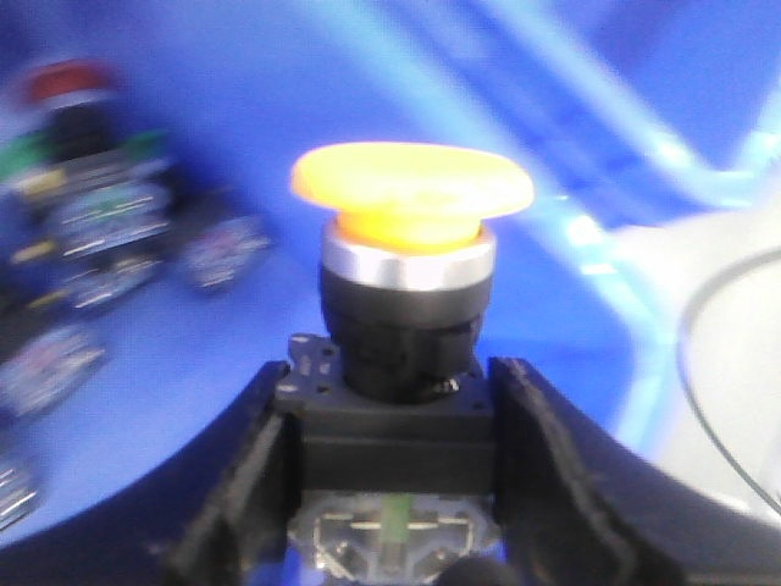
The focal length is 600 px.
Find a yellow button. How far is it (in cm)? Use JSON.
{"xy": [403, 195], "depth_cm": 8.6}
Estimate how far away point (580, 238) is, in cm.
18.2
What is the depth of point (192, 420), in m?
0.276
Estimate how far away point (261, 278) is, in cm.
30.0
